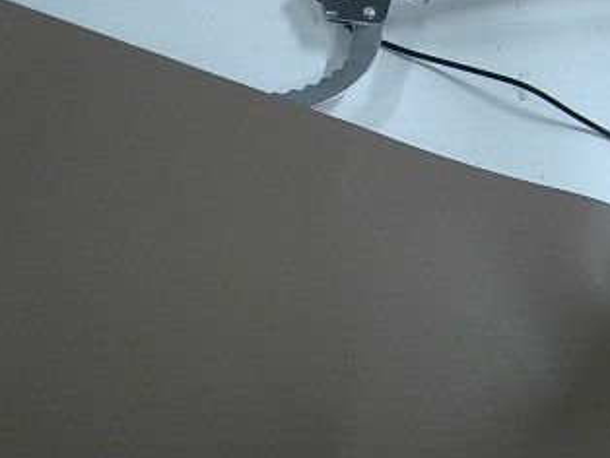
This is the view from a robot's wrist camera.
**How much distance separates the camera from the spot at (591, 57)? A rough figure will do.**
0.53 metres

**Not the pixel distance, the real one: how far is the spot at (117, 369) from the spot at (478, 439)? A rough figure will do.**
0.11 metres

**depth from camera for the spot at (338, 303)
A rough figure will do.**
0.28 metres

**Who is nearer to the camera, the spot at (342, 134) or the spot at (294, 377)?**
The spot at (294, 377)

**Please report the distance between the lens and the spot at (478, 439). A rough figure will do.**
0.26 metres

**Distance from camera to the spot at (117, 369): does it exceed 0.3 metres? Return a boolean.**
False

